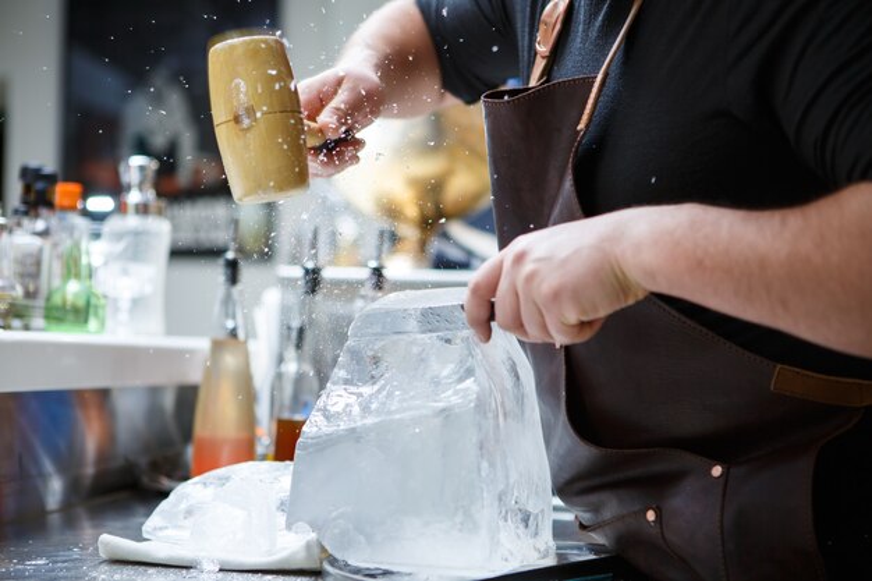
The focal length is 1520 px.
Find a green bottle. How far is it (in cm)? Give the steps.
Location: (73, 272)
Endpoints: (67, 183), (77, 332)
Span in pixels = sqrt((77 - 67)**2 + (332 - 183)**2) = 149 px
Real span ~ 20.8 cm
Distance from the camera = focal length * real span / span in pixels = 1520 * 20.8 / 149 = 212.2 cm
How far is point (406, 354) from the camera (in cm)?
145.5
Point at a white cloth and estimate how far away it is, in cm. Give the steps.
Location: (226, 562)
Endpoints: (100, 551), (321, 559)
Span in pixels = sqrt((321 - 100)**2 + (559 - 551)**2) = 221 px
Real span ~ 21.0 cm
Distance from the camera = focal length * real span / span in pixels = 1520 * 21.0 / 221 = 144.4 cm
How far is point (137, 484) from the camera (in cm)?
201.4
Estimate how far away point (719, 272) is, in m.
1.271
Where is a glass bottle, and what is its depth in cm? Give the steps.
Location: (224, 386)
Endpoints: (219, 467), (233, 252)
Span in pixels = sqrt((233 - 219)**2 + (467 - 252)**2) = 215 px
Real span ~ 27.3 cm
Distance from the camera = focal length * real span / span in pixels = 1520 * 27.3 / 215 = 193.0 cm
